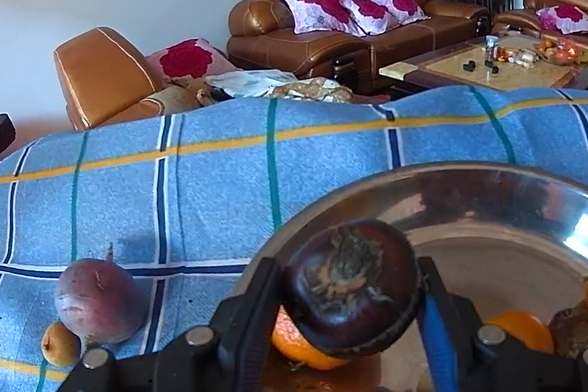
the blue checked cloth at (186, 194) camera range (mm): 218
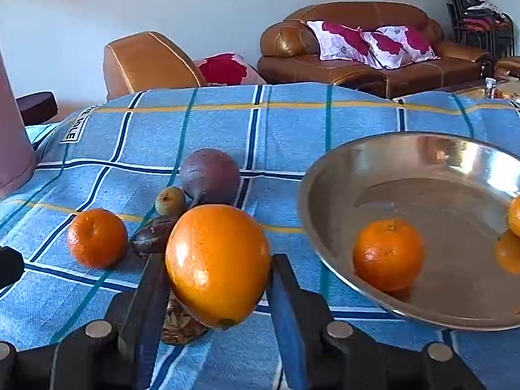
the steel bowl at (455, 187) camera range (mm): 263
